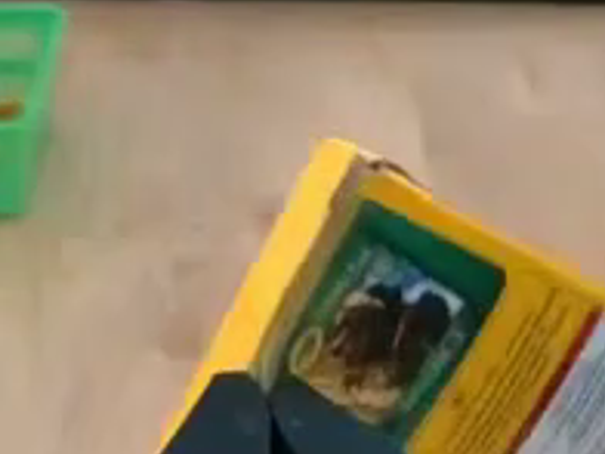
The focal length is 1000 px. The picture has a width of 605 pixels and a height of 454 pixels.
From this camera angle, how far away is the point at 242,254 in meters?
0.430

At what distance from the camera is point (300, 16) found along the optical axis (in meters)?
0.607

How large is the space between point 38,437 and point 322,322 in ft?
0.812

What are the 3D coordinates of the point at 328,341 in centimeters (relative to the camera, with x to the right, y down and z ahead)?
(0.3, 1.5, 12.9)

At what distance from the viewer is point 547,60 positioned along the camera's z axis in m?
0.573

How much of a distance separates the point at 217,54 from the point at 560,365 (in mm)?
444

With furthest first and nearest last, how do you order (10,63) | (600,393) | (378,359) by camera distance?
(10,63) → (600,393) → (378,359)

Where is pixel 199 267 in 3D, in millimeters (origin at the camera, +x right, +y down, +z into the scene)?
(-45, 17, 423)

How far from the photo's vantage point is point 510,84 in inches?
21.65

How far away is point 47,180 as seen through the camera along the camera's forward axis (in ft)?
1.538

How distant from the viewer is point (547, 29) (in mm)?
600

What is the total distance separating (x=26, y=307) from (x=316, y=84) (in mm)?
219

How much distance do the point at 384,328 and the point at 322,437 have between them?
0.044 m

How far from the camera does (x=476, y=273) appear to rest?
13.7cm

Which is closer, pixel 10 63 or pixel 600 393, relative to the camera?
pixel 600 393

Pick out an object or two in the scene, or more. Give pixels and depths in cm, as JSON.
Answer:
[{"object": "crayon box", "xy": [464, 365], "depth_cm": 14.1}]

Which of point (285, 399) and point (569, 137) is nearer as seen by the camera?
point (285, 399)

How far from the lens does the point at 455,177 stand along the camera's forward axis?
480mm
